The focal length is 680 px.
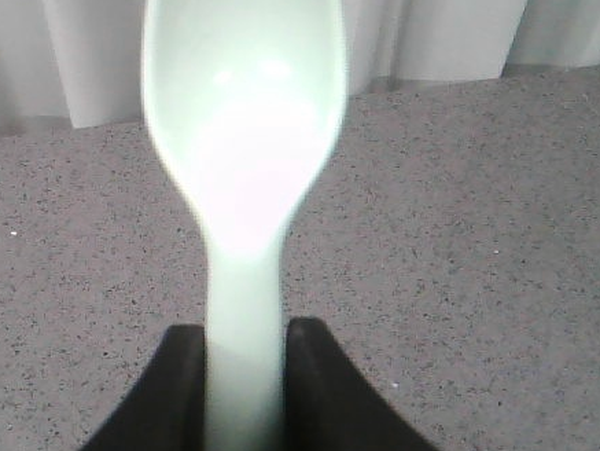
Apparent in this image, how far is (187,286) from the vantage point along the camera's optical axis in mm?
527

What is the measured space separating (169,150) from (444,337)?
420 mm

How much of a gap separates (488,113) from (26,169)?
436 millimetres

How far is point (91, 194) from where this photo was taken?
0.58 metres

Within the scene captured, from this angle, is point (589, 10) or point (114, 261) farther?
point (589, 10)

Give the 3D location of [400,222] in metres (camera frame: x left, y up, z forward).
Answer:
(-0.083, 0.003, 0.580)

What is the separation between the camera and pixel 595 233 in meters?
0.58

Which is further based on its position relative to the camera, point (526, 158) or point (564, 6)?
point (564, 6)

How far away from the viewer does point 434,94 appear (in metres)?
0.69

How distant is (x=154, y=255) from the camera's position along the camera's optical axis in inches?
21.37

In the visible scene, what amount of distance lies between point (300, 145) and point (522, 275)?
461 mm

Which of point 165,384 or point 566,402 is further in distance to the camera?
point 566,402

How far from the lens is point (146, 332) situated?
19.70 inches

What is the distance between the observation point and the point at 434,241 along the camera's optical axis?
1.870ft

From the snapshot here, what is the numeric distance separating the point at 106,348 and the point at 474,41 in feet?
1.47

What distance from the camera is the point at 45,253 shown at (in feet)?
1.76

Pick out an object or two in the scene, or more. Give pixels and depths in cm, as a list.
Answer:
- pale mint-green spoon (245, 87): 13.4 cm

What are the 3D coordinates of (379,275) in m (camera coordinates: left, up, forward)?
(-0.062, -0.040, 0.545)
